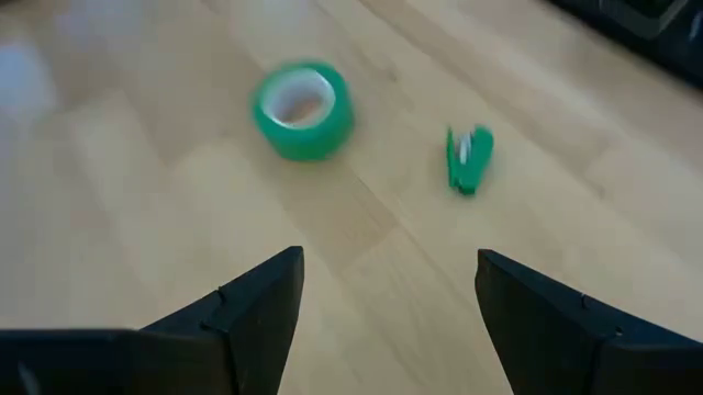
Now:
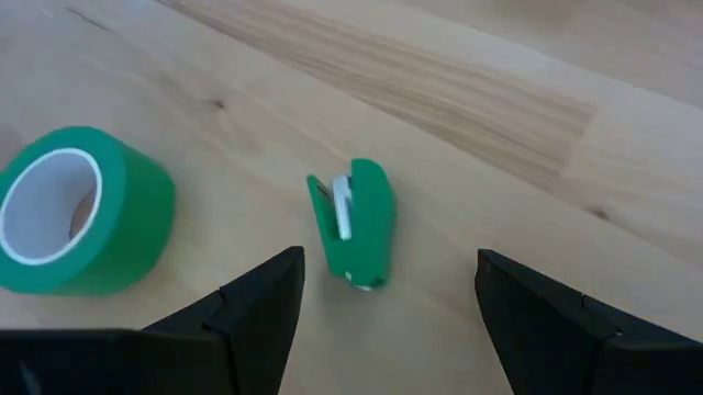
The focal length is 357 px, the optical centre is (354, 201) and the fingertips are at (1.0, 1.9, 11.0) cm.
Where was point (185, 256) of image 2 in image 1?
[352, 154]
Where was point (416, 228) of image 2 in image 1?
[499, 173]
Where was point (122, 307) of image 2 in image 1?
[308, 172]
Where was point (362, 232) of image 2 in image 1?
[472, 162]
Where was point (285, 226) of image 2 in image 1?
[417, 153]
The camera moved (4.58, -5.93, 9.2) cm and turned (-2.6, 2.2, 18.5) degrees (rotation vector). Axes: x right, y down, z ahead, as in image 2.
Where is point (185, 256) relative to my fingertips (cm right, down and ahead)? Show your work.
Match in image 1: (352, 154)
Lens distortion: small
Corrected for the turn = (352, 154) rotated by (2.6, -2.2, -18.5) degrees = (321, 143)
Disparity in x = 321 − 185 = 136 px
Pixels from centre = 321 − 354 = -33 px
Depth = (focal length × move right − pixels from centre × move ahead) ÷ disparity = (357 × 4.58 − (-33) × 9.2) ÷ 136 = (1635.06 − (-303.6)) ÷ 136 = 1938.66 ÷ 136 = 14.3 cm
Right of the camera = (x − centre x) × depth ÷ focal length = (185 − 354) × 14.3 ÷ 357 = -6.8 cm
Down from the camera = (y − centre y) × depth ÷ focal length = (256 − 201) × 14.3 ÷ 357 = 2.2 cm
From the fingertips = (right, down, depth) − fingertips = (-6.8, 2.2, 14.3) − (1.0, 1.9, 11.0) = (-7.8, 0.3, 3.3) cm
Is that point where the fingertips would close? no
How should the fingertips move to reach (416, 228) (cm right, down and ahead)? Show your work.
Match in image 1: (499, 173)
Lens distortion: small
Corrected for the turn = (499, 173) rotated by (2.6, -2.2, -18.5) degrees = (466, 115)
Disparity in y = 115 − 228 = -113 px
Pixels from centre = 115 − 201 = -86 px
Depth = (focal length × move down − pixels from centre × move ahead) ÷ disparity = (357 × (-5.93) − (-86) × 9.2) ÷ (-113) = (-2117.01 − (-791.2)) ÷ (-113) = -1325.81 ÷ (-113) = 11.7 cm
Right of the camera = (x − centre x) × depth ÷ focal length = (416 − 354) × 11.7 ÷ 357 = 2.0 cm
Down from the camera = (y − centre y) × depth ÷ focal length = (228 − 201) × 11.7 ÷ 357 = 0.9 cm
From the fingertips = (right, down, depth) − fingertips = (2.0, 0.9, 11.7) − (1.0, 1.9, 11.0) = (1.0, -1.0, 0.7) cm
Is that point where the fingertips would close? maybe
